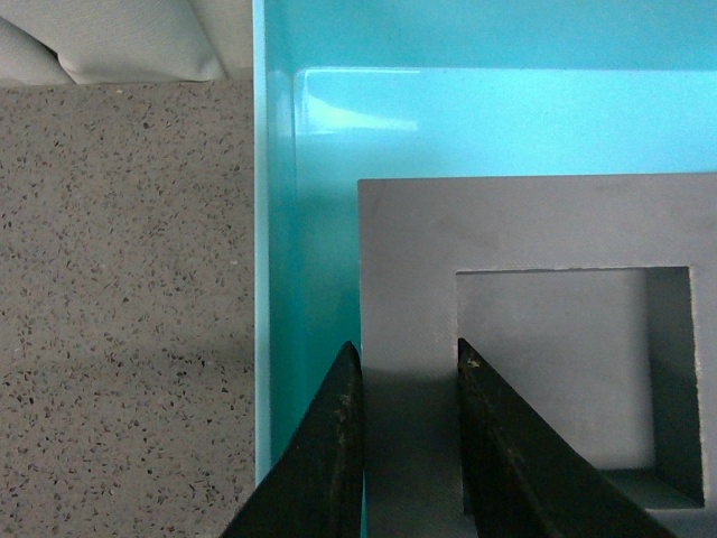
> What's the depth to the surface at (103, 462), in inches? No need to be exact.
8 inches
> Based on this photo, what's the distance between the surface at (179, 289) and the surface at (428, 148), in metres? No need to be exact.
0.15 metres
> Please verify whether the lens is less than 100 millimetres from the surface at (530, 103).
No
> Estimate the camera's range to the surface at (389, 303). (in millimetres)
92 millimetres
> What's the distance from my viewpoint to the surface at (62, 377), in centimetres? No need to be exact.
20 centimetres
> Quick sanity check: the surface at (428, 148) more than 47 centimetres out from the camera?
No
